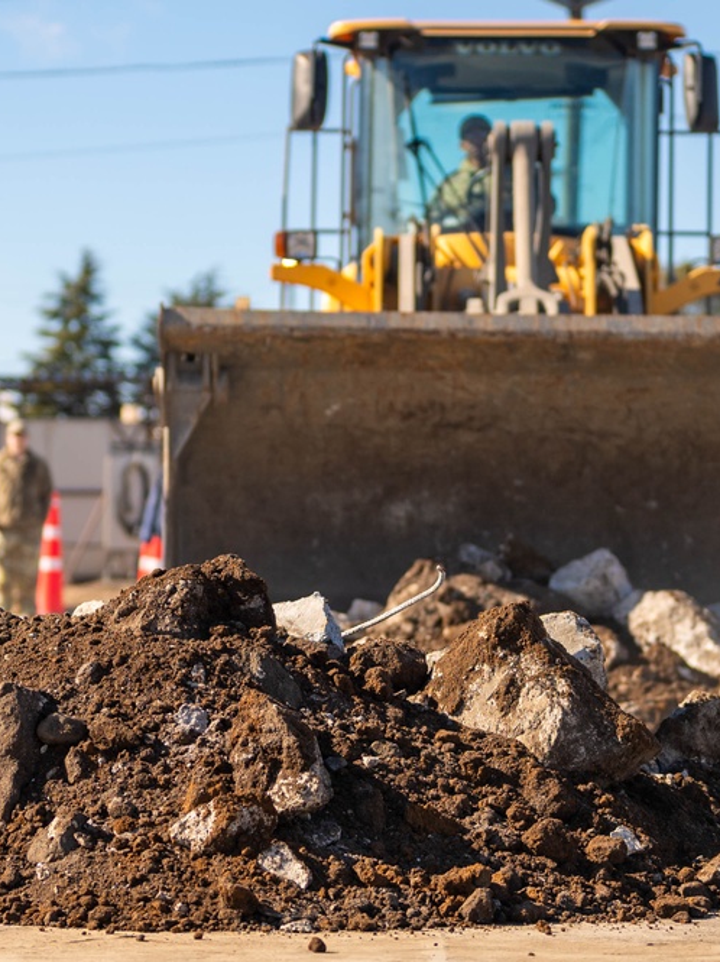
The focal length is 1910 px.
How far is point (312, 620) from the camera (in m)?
6.11
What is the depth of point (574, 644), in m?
6.22
